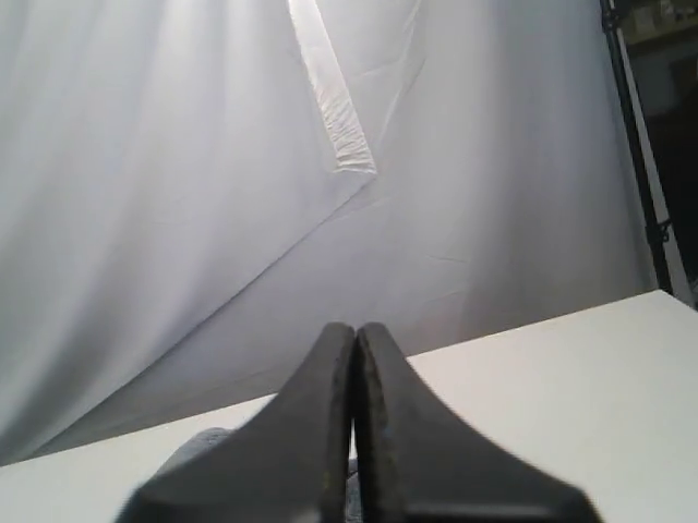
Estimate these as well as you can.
### What's the distance from my viewpoint to pixel x=173, y=82? Roughly is fine. Tell me briefly.
Somewhere near 42 in.

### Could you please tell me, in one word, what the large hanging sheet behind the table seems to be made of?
Fabric

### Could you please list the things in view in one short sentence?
In view are a dark gripper, a white tabletop, a greyish object partly hidden behind the gripper, a pale hanging curtain, a black pole and part of a shelf.

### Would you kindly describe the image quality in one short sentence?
The image is somewhat soft, with the dark gripper in the foreground looking blurry.

### I need to know which of the spot at x=638, y=163 and pixel x=156, y=415 is farther from the camera. Tell me briefly.
Pixel x=156, y=415.

